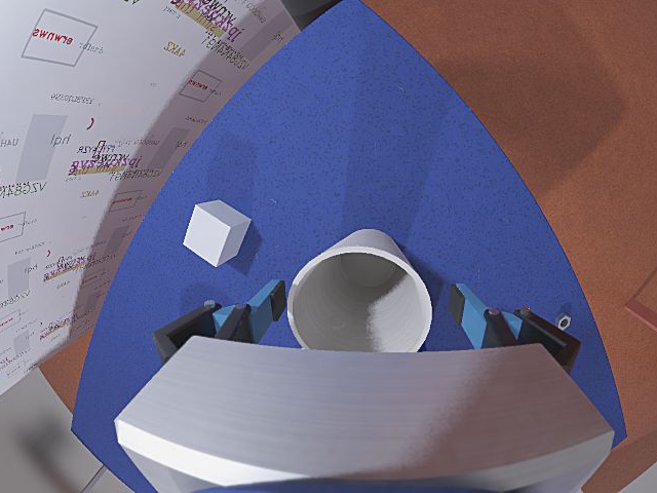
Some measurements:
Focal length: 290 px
camera range to the block near x=216, y=231: 233 millimetres
the nut near x=561, y=319 depth value: 223 millimetres
the cup near x=359, y=298 to the nut near x=561, y=319 dist: 220 millimetres
lens-to-cup near x=359, y=298 distance: 238 millimetres
